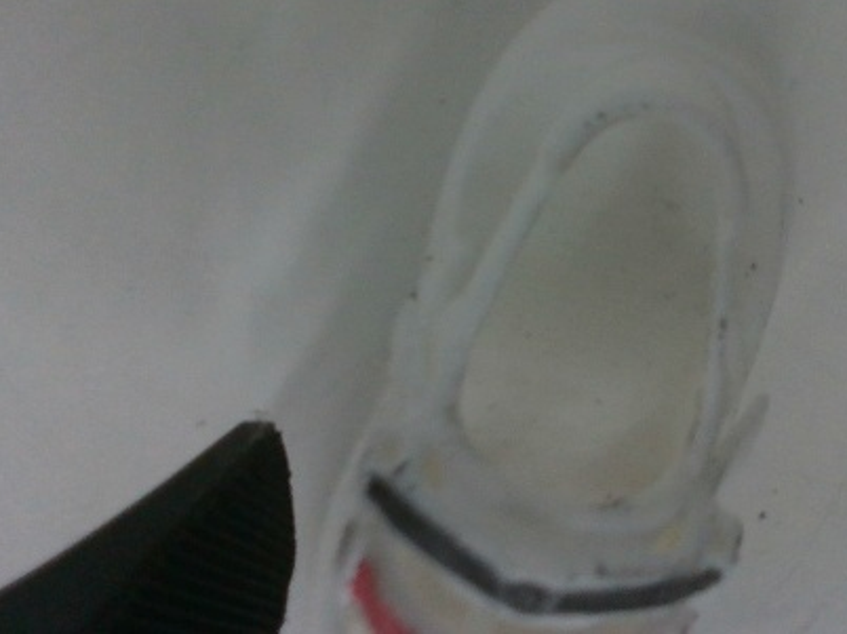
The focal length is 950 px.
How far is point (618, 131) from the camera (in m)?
0.140
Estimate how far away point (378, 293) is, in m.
0.147
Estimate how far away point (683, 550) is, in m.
0.148
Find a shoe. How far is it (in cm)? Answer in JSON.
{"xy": [567, 420], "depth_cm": 14.7}
